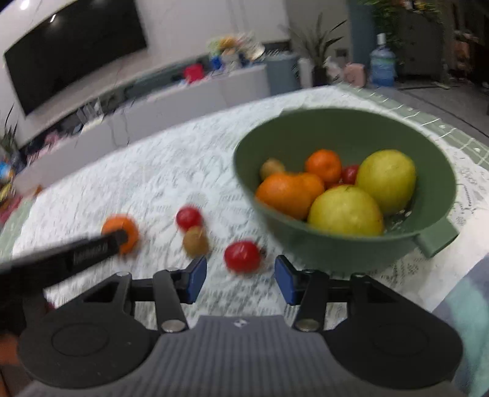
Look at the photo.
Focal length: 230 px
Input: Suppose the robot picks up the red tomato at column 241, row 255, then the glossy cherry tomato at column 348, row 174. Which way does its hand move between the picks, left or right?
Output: right
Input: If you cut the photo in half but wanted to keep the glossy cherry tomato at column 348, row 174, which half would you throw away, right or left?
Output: left
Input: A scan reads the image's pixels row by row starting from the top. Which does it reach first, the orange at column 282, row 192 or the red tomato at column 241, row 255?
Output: the orange
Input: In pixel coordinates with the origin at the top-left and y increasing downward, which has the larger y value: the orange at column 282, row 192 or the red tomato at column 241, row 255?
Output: the red tomato
